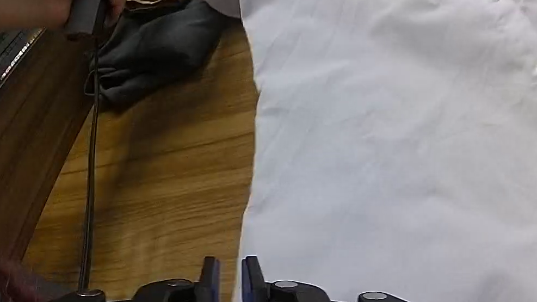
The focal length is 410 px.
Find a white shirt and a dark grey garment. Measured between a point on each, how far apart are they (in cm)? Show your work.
White shirt: at (463, 83), depth ≈ 29.7 cm
Dark grey garment: at (152, 49), depth ≈ 50.1 cm
Gap in the image plane ≈ 30.8 cm
Depth gap = 50.1 − 29.7 = 20.4 cm
Straight-line distance = √(gap in the image plane² + depth gap²) = √(30.8² + 20.4²) = 36.9 cm
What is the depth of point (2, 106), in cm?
45.8
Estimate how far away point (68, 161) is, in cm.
51.4
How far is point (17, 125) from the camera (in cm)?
47.0
